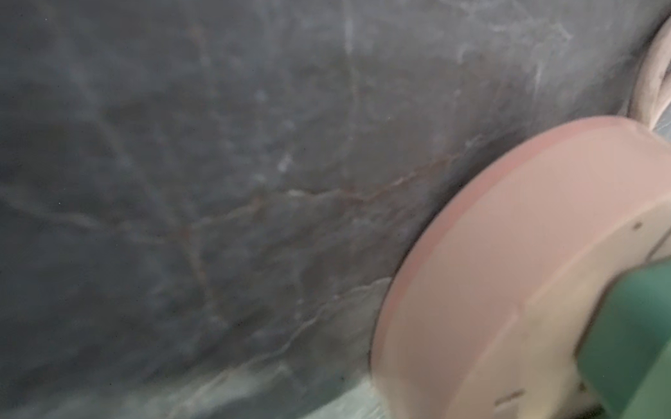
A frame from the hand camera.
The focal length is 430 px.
Prompt: I want to know how far pixel (384, 301) is from pixel (324, 342). Answer in inches.
Response: My estimate is 0.6 inches.

Prompt: Is pixel (476, 22) nearer the camera than pixel (384, 301), or is it the reverse?
Response: Pixel (476, 22) is nearer.

Prompt: how far is pixel (352, 259) from pixel (476, 22) in real life
Answer in inches.
Response: It's about 1.7 inches.

Prompt: Estimate the distance from the camera to pixel (527, 60). Answer in inches.
Response: About 3.2 inches.

Prompt: Does pixel (99, 371) fall at a range of less than 1.1 inches from the camera?
Response: nope

Prompt: Please determine how far apart pixel (527, 60) and pixel (99, 371) are. Answer in inches.
Response: Just about 3.3 inches.

Prompt: I want to know how far pixel (324, 342) is from the camera. Answer in inches.
Response: That's 3.4 inches.

Prompt: Depth reading at pixel (387, 156), in inches?
Response: 2.8 inches or so.

